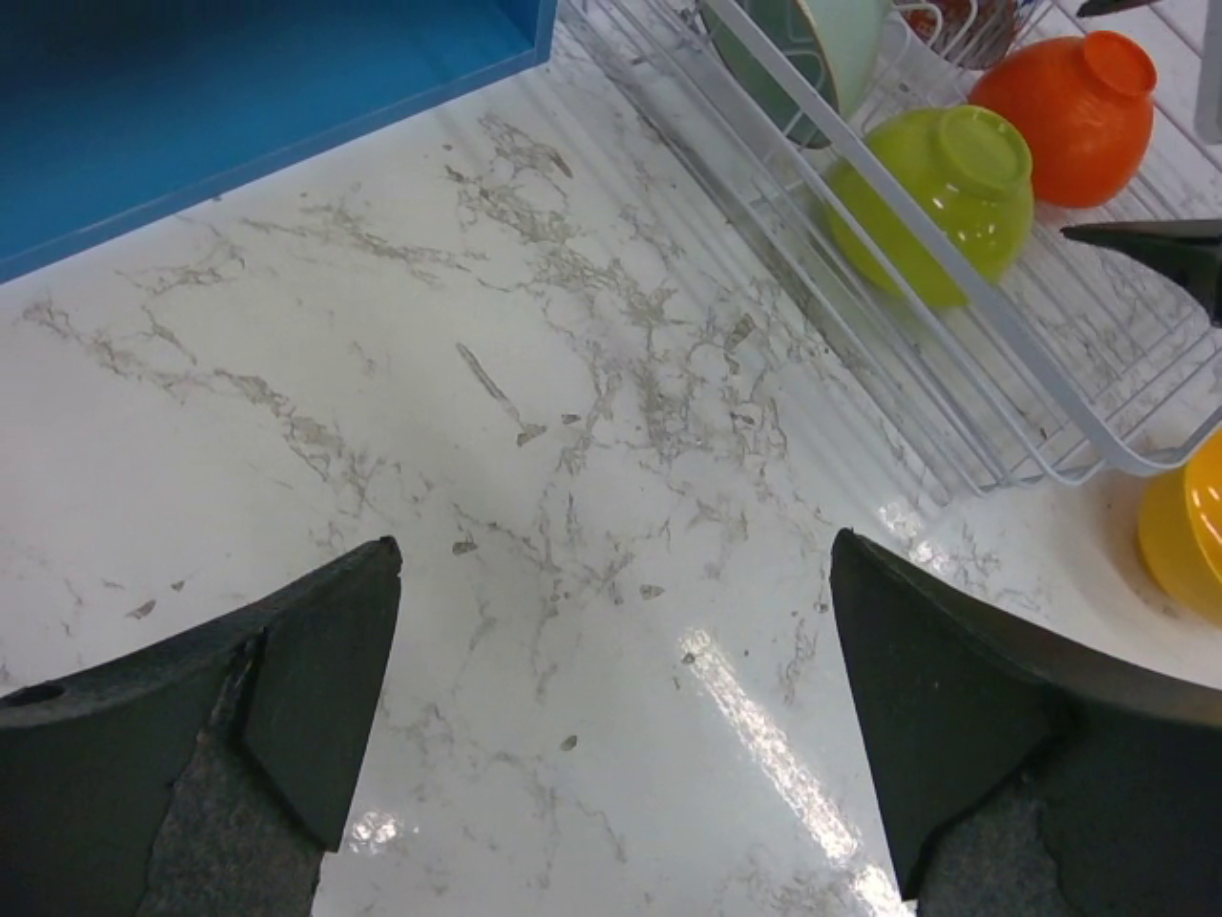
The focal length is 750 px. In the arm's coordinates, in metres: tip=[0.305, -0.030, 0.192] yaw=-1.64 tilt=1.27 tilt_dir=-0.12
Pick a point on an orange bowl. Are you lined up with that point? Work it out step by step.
Orange bowl: at (1075, 96)
Going straight down, the gripper lands at: (549, 667)
Offset right in the image: about 0.280 m
Offset up in the image: about 0.307 m
Image right, in the arm's axes = (cos(yaw), sin(yaw)) = (cos(-1.64), sin(-1.64)) = (-0.069, -0.998)
Image up, in the arm's axes = (-sin(yaw), cos(yaw)) = (0.998, -0.069)
Move = offset right * image right + offset up * image up = 0.280 * (-0.069, -0.998) + 0.307 * (0.998, -0.069) = (0.287, -0.301) m
Target = tip + move = (0.305, -0.030) + (0.287, -0.301) = (0.592, -0.331) m
Length of the move = sqrt(0.287^2 + (-0.301)^2) = 0.416 m
Lined up (within 0.02 m)? 0.416 >= 0.02, so no
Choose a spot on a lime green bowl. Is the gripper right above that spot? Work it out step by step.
Lime green bowl: at (961, 161)
Going straight down, the gripper lands at: (549, 667)
Offset right in the image: about 0.183 m
Offset up in the image: about 0.226 m
Image right, in the arm's axes = (cos(yaw), sin(yaw)) = (cos(-1.64), sin(-1.64)) = (-0.069, -0.998)
Image up, in the arm's axes = (-sin(yaw), cos(yaw)) = (0.998, -0.069)
Move = offset right * image right + offset up * image up = 0.183 * (-0.069, -0.998) + 0.226 * (0.998, -0.069) = (0.213, -0.198) m
Target = tip + move = (0.305, -0.030) + (0.213, -0.198) = (0.518, -0.228) m
Length of the move = sqrt(0.213^2 + (-0.198)^2) = 0.291 m
Lined up (within 0.02 m)? 0.291 >= 0.02, so no
